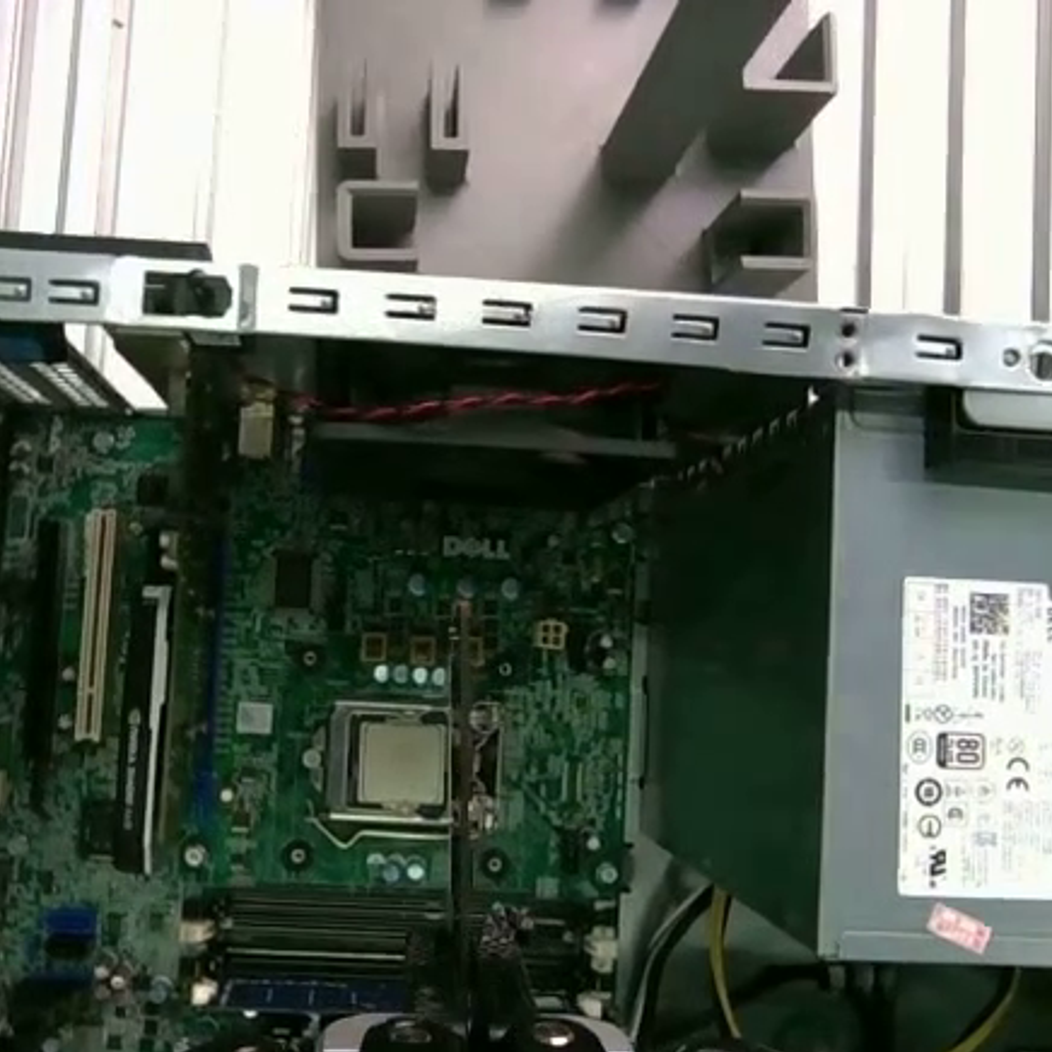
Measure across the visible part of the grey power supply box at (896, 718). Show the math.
Real size ≈ 13.4 cm
Endpoints: (888, 962), (907, 414)
Size in the image = √((907 − 888)² + (962 − 414)²) = 548 px
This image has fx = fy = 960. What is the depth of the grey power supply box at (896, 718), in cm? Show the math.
Depth = focal length × real size / size in the image = 960 × 13.4 / 548 = 23.5 cm
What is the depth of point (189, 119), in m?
0.39
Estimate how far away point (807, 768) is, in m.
0.24
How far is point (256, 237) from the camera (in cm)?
38.9
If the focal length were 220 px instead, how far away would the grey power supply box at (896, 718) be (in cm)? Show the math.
Depth = focal length × real size / size in the image = 220 × 13.4 / 548 = 5.4 cm
